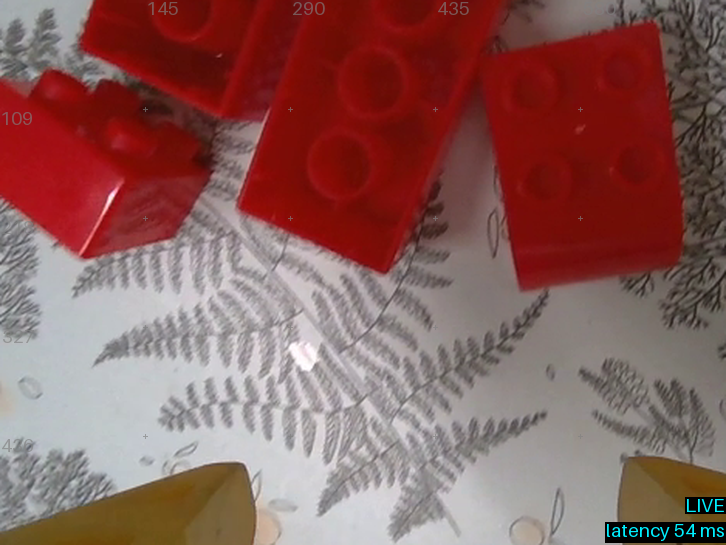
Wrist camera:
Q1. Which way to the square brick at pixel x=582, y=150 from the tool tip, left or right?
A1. Right

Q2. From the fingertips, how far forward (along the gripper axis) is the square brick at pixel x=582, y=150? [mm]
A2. 37 millimetres

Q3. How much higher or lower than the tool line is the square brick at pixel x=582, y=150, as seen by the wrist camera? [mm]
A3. Up by 43 millimetres

